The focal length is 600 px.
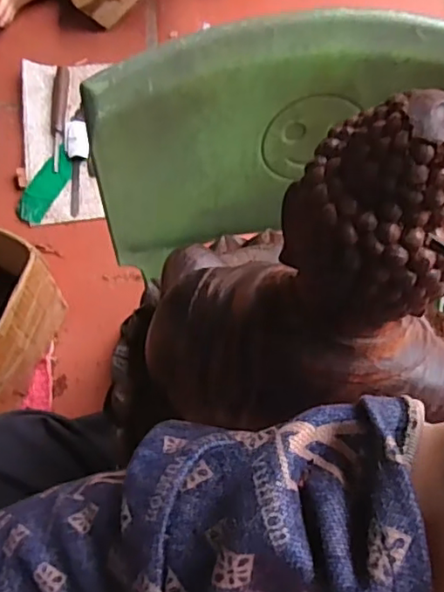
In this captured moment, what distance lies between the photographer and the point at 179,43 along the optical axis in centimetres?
34.0

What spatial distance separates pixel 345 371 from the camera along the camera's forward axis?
0.637ft

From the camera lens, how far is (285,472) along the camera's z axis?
139 mm

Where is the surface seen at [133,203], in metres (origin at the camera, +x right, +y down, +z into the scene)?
(-0.059, -0.060, 0.405)

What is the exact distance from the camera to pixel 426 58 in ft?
1.16

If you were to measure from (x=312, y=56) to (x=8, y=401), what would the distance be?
53.1cm

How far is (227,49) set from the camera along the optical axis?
0.34 m

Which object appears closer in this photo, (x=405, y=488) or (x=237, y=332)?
(x=405, y=488)

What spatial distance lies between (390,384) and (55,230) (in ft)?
2.40

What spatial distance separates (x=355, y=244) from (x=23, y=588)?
0.16 m

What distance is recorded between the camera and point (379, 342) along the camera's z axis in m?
0.19

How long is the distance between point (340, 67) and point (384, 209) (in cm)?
23.6

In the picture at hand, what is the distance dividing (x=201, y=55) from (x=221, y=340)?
0.664 ft

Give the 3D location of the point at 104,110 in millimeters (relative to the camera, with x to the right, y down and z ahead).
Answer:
(-66, -104, 349)

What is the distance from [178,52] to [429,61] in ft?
0.48

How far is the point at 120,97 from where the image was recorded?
1.136ft

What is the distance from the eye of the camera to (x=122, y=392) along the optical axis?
0.37 m

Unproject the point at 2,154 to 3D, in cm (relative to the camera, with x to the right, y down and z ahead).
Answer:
(-31.7, -20.2, 89.0)

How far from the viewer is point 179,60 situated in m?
0.34
